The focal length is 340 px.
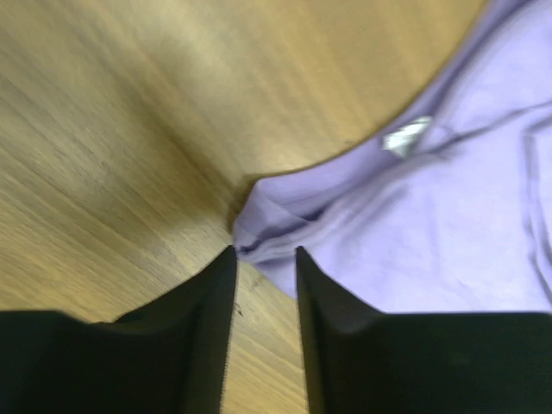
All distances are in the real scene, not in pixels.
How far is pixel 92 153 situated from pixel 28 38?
0.148ft

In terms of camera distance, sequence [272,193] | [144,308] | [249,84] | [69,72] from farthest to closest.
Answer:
[272,193] > [249,84] > [69,72] > [144,308]

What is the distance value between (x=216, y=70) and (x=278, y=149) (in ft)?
0.15

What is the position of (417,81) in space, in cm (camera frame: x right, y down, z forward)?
(7.5, -7.1, 18.1)

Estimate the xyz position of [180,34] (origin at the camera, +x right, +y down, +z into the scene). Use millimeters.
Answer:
(-40, -73, 137)

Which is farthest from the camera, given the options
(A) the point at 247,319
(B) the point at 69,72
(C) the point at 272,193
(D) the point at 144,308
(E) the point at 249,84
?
(A) the point at 247,319

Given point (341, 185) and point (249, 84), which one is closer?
point (249, 84)

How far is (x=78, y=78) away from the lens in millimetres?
131

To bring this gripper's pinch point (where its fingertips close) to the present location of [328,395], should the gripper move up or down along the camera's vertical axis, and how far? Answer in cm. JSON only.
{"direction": "down", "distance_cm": 1.8}

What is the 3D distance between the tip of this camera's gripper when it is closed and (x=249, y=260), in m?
0.03

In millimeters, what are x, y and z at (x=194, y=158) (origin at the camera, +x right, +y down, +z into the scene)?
(-39, -25, 157)

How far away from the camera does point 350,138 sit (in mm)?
180

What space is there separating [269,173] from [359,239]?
0.07 m

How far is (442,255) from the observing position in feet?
0.77

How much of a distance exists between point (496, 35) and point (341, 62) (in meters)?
0.10

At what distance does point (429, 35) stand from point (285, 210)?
0.12 metres

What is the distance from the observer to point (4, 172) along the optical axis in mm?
134

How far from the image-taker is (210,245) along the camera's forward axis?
0.577 ft

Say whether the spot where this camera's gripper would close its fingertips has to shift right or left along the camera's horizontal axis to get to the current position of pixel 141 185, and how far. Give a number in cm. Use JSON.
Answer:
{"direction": "left", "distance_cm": 5.7}

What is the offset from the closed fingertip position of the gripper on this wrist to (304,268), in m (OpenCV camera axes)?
(0.015, 0.003, -0.036)

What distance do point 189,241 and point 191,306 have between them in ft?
0.31

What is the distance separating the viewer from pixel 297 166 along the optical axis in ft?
0.58

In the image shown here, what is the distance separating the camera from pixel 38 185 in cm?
14.0

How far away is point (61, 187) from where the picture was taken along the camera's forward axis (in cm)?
14.3

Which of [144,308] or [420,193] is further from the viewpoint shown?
[420,193]

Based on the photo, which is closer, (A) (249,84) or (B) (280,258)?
(A) (249,84)

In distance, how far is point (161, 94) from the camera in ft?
0.47
